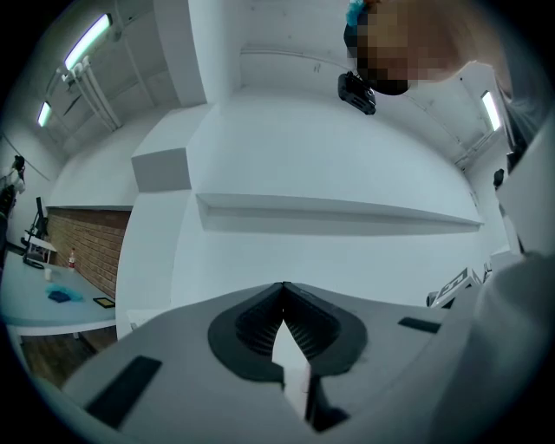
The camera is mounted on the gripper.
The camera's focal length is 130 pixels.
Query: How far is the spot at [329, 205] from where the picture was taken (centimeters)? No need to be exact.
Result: 71
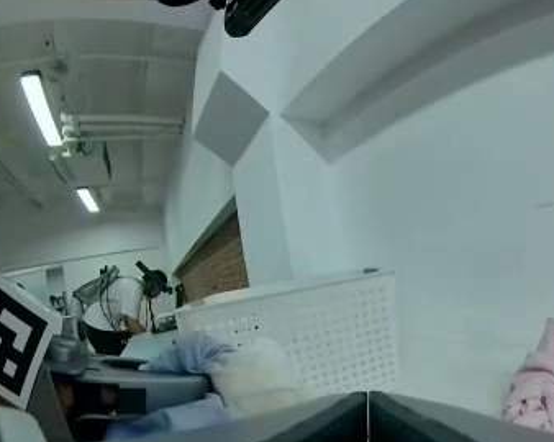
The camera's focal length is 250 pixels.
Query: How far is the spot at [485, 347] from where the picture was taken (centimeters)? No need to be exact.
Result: 34
